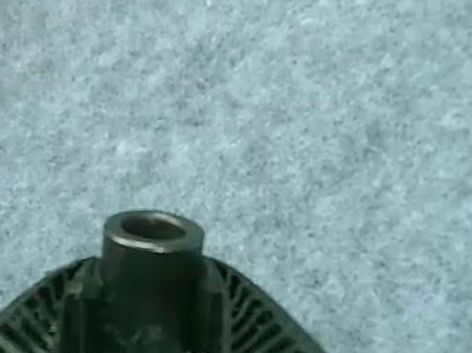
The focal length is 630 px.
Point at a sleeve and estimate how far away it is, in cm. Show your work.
Location: (140, 350)
Edge pixels: (76, 315), (219, 315)
Apparent size = 219 - 76 = 143 px
Actual size ~ 2.5 cm
Depth = focal length * actual size / apparent size = 630 * 2.5 / 143 = 11.0 cm
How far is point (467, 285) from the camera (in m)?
0.14
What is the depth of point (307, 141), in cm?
15.9
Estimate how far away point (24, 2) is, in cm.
19.8
